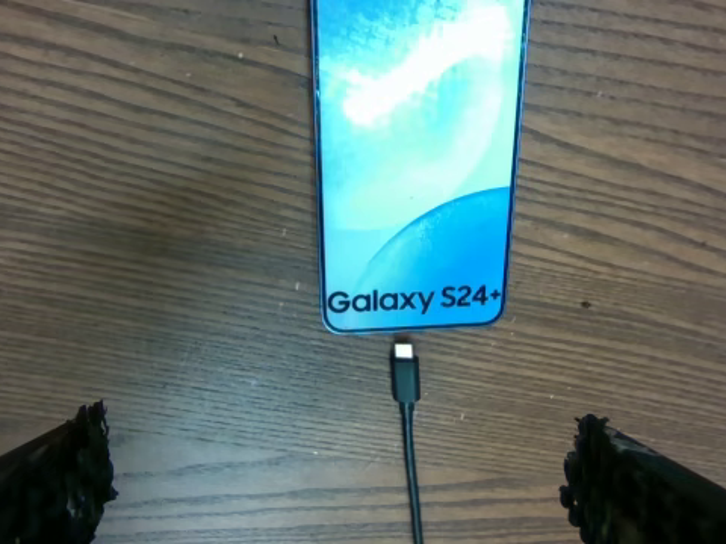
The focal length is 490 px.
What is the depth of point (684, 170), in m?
0.202
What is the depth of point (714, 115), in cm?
19.6
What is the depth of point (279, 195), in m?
0.188
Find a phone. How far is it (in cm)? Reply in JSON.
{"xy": [418, 59], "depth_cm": 17.2}
